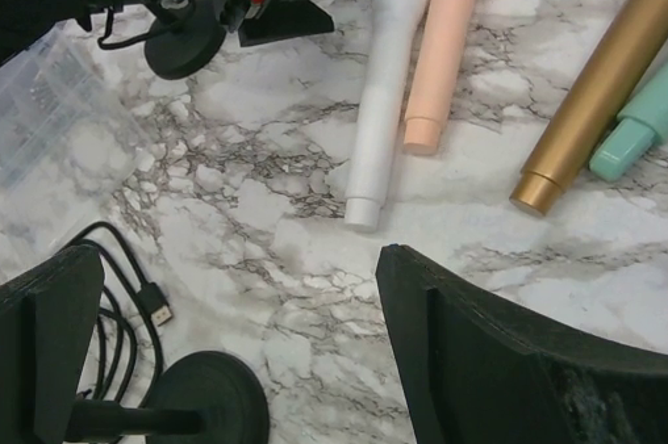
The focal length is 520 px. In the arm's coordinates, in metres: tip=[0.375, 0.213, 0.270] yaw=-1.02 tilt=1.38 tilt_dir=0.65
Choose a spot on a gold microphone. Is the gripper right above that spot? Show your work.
Gold microphone: pixel (643, 24)
Where the gripper would land: (427, 371)
Error right in the picture ≈ 0.179 m
Error up in the picture ≈ 0.193 m
Picture right, in the arm's axes = (cos(yaw), sin(yaw)) = (cos(-1.02), sin(-1.02)) = (0.523, -0.852)
Picture up, in the arm's axes = (-sin(yaw), cos(yaw)) = (0.852, 0.523)
Move = error right × picture right + error up × picture up = 0.179 × (0.523, -0.852) + 0.193 × (0.852, 0.523) = (0.258, -0.052) m
New position = tip + move = (0.375, 0.213) + (0.258, -0.052) = (0.633, 0.161) m
Distance to move = √(0.258² + (-0.052)²) = 0.263 m
Lined up (within 0.02 m)? 0.263 ≥ 0.02, so no
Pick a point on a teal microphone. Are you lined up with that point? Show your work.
Teal microphone: pixel (648, 116)
Where the gripper would land: (427, 371)
Error right in the picture ≈ 0.163 m
Error up in the picture ≈ 0.130 m
Picture right, in the arm's axes = (cos(yaw), sin(yaw)) = (cos(-1.02), sin(-1.02)) = (0.523, -0.852)
Picture up, in the arm's axes = (-sin(yaw), cos(yaw)) = (0.852, 0.523)
Move = error right × picture right + error up × picture up = 0.163 × (0.523, -0.852) + 0.130 × (0.852, 0.523) = (0.196, -0.071) m
New position = tip + move = (0.375, 0.213) + (0.196, -0.071) = (0.571, 0.142) m
Distance to move = √(0.196² + (-0.071)²) = 0.208 m
Lined up (within 0.02 m)? 0.208 ≥ 0.02, so no
